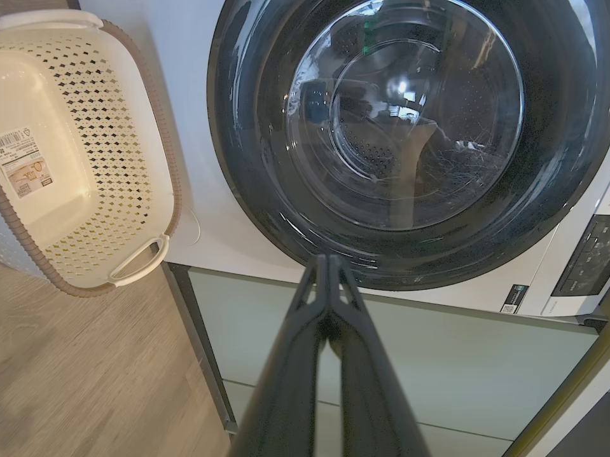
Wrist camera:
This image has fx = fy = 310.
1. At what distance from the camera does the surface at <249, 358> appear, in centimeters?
approx. 78.3 cm
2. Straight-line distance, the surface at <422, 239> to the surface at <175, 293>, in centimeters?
approx. 58.9 cm
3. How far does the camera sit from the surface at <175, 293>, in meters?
approx. 0.763 m
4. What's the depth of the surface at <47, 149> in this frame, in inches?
approx. 17.3 in
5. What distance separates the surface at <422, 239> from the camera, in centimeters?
approx. 44.8 cm
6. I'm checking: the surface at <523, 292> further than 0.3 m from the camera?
yes
